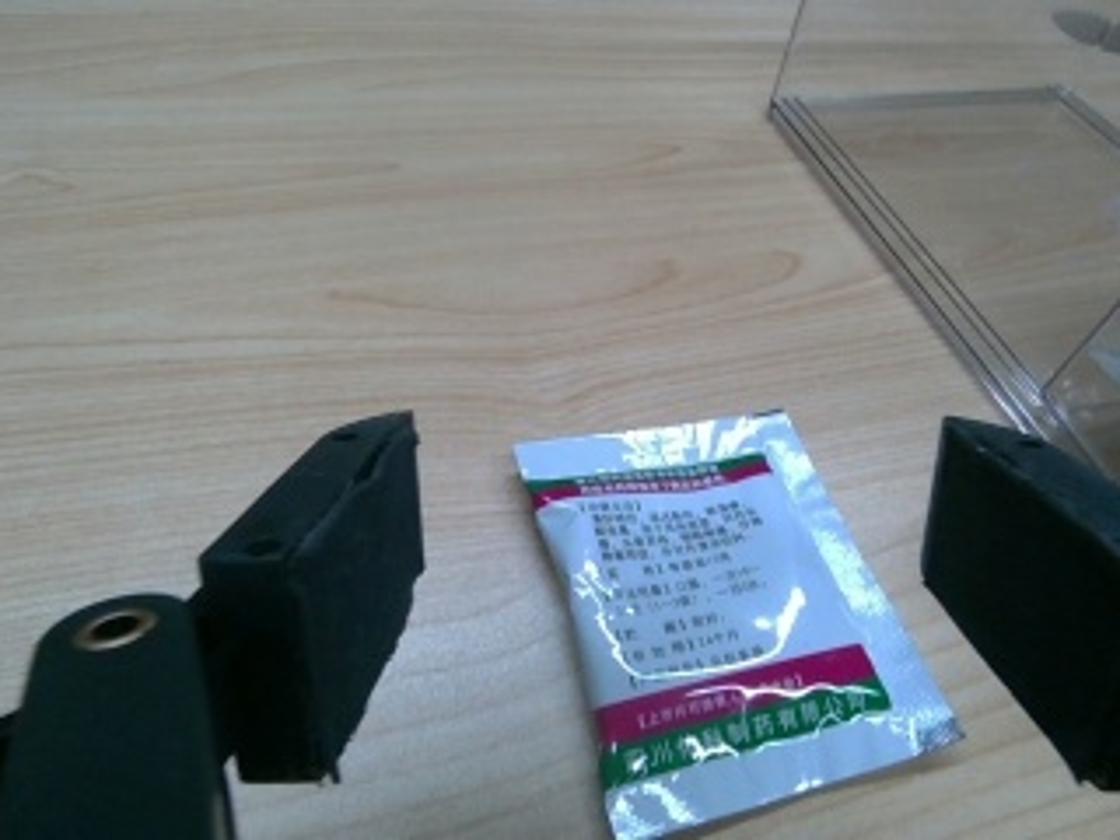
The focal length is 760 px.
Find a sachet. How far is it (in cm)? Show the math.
Pixel: (726, 614)
Edge pixels: (694, 424), (790, 797)
Apparent size = sqrt((790 - 694)**2 + (797 - 424)**2) = 385 px
Physical size ~ 8.4 cm
Depth = focal length * physical size / apparent size = 760 * 8.4 / 385 = 16.6 cm
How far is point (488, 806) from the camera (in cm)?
13.3
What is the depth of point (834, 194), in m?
0.261
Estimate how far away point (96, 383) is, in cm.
17.6
